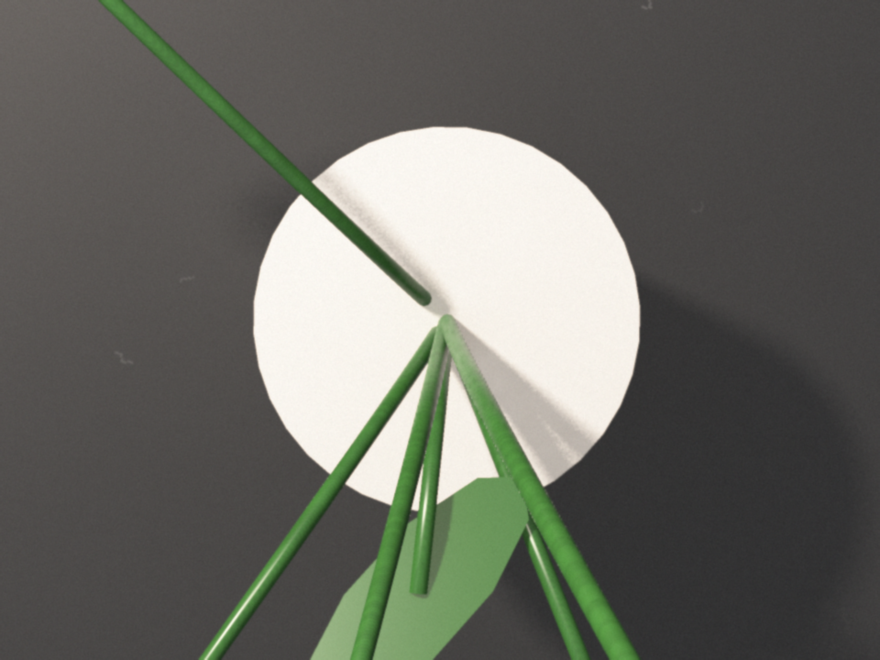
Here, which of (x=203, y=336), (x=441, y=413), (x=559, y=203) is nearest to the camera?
(x=441, y=413)

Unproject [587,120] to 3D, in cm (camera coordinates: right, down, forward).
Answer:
(4.0, -5.8, 68.1)

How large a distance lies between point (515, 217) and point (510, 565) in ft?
0.415

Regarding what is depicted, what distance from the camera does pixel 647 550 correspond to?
0.684 metres

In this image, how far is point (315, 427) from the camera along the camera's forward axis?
59.9 cm

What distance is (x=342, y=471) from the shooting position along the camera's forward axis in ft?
1.782

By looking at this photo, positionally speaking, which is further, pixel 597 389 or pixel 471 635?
pixel 471 635

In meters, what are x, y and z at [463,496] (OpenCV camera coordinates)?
(0.005, 0.037, 0.548)

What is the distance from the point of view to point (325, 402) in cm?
59.9

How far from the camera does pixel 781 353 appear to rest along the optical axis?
0.682 meters

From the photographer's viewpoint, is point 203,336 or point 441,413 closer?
point 441,413

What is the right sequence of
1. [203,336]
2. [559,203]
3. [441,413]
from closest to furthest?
[441,413]
[559,203]
[203,336]

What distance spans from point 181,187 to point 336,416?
0.368 feet

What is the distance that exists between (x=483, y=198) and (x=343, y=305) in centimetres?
4.3

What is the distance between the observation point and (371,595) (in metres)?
0.444

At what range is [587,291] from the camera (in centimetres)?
59.8

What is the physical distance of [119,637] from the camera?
68.5 cm

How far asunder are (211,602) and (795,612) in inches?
6.36

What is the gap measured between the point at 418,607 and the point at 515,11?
0.206m

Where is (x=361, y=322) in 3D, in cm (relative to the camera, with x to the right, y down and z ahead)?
(-1.9, -0.2, 59.8)

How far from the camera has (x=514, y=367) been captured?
598 millimetres

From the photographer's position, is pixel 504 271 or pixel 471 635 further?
pixel 471 635

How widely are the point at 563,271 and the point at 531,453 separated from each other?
0.045 meters
